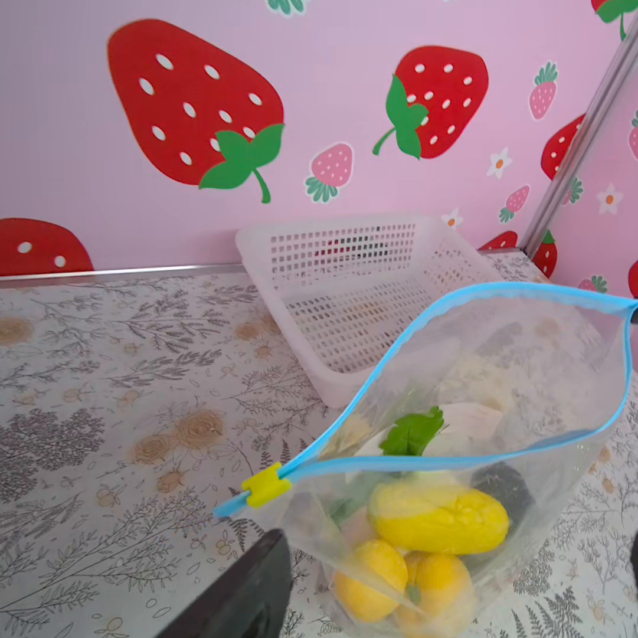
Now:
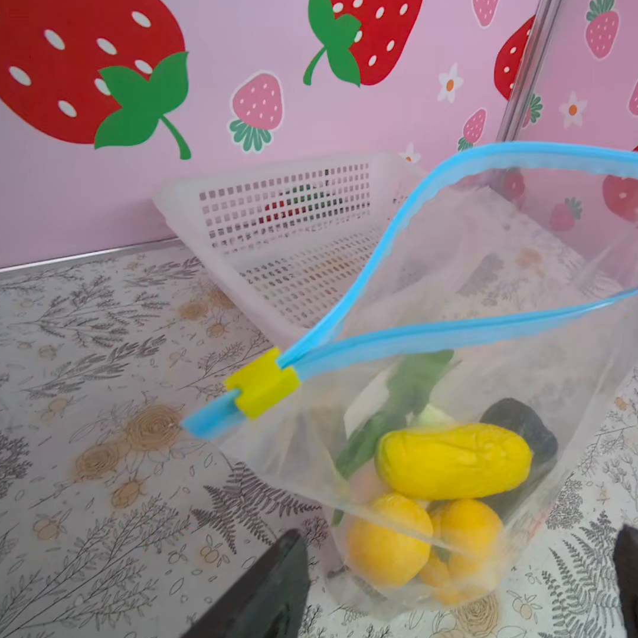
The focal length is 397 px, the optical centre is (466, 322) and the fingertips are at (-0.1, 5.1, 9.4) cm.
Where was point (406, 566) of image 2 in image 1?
[377, 608]
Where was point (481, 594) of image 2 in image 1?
out of view
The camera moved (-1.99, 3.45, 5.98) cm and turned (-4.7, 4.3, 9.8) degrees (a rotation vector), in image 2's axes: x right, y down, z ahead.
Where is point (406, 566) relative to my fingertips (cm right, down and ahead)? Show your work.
Match in image 1: (377, 608)
Lens distortion: small, but non-square pixels can throw off triangulation
Estimated depth ≈ 24.7 cm
Right of the camera ≈ -3.7 cm
Down from the camera ≈ 14.2 cm
From the fingertips = (right, down, depth) - fingertips = (-3.7, 14.2, 24.7) - (-0.1, 5.1, 9.4) = (-3.6, 9.1, 15.3) cm
Would the fingertips close on that exact spot? no
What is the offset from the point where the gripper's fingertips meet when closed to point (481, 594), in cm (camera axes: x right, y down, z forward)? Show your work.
Match in image 1: out of view, so can't triangulate
Estimated depth ≈ 30.8 cm
Right of the camera ≈ 1.2 cm
Down from the camera ≈ 19.7 cm
From the fingertips = (right, down, depth) - fingertips = (1.2, 19.7, 30.8) - (-0.1, 5.1, 9.4) = (1.3, 14.6, 21.4) cm
Would the fingertips close on that exact spot? no
